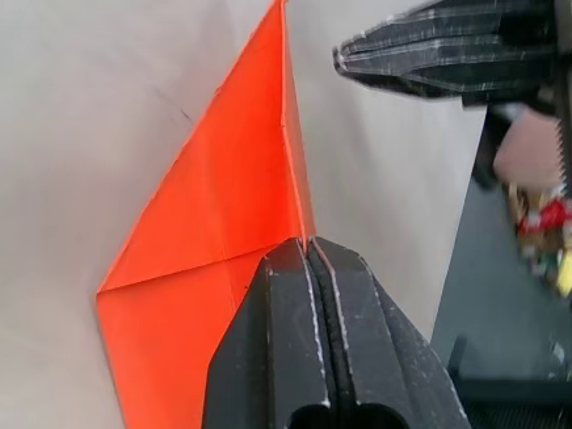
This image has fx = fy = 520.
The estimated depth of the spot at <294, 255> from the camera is 3 inches.
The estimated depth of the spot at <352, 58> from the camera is 6 inches.
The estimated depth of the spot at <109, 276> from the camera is 5 inches.
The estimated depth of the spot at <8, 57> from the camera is 5 inches.
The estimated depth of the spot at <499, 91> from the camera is 7 inches.
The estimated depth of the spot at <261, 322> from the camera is 3 inches.
